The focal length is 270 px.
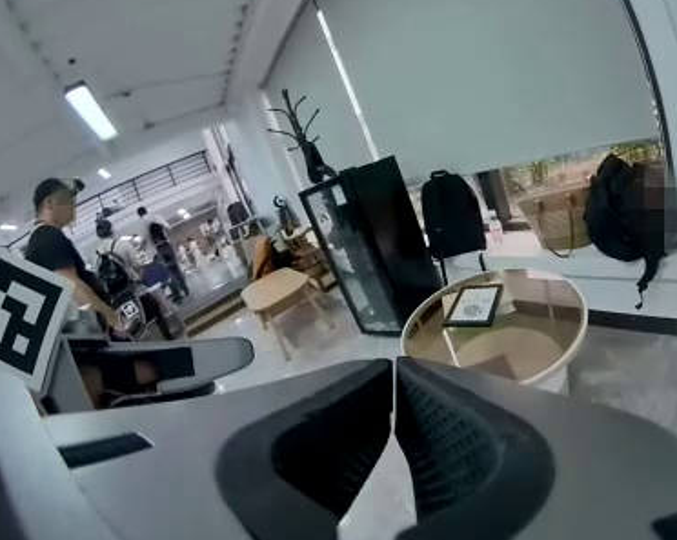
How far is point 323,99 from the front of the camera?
2.290 meters

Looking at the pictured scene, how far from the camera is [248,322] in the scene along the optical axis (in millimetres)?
3412

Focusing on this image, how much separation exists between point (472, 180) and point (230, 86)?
3.945m

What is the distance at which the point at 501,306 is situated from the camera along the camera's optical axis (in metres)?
0.783

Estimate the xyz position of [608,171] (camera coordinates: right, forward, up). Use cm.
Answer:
(90.6, 61.4, 30.4)

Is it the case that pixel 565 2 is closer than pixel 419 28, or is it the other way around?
pixel 565 2

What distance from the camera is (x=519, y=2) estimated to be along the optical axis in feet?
2.189

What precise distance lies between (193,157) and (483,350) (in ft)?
17.825

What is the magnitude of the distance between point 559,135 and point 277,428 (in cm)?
140.7

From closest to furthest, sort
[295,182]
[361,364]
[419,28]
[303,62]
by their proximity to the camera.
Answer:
[361,364] → [419,28] → [303,62] → [295,182]

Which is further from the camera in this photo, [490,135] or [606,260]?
[490,135]

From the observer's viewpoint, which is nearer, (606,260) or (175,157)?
(606,260)

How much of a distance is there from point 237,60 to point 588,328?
4318 mm

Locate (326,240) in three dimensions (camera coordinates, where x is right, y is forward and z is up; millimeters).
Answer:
(-78, 1751, 182)

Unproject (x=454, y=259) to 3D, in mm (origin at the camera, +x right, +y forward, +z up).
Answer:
(704, 1588, 54)

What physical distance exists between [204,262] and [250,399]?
5.320m

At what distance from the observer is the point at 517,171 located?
1274 millimetres

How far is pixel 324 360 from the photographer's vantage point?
1958 mm

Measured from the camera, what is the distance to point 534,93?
862 millimetres

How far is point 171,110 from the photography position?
350.4 cm

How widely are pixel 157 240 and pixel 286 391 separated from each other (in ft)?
16.520

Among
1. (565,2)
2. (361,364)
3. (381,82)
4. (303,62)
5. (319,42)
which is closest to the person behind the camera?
(361,364)

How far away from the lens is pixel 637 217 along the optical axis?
22.35 inches
